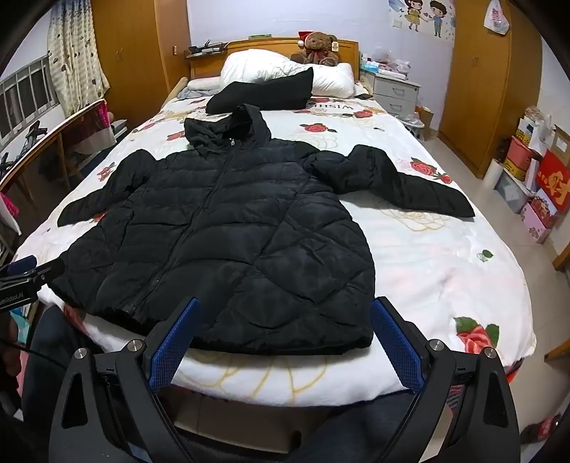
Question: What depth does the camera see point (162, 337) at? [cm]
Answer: ~7.5 cm

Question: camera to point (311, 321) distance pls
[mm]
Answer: ~179 mm

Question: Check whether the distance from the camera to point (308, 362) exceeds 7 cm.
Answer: Yes

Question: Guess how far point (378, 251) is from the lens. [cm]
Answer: ~29.7 cm

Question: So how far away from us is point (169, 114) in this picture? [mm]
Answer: ~1079 mm

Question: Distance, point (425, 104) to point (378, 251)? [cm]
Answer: ~222.6 cm

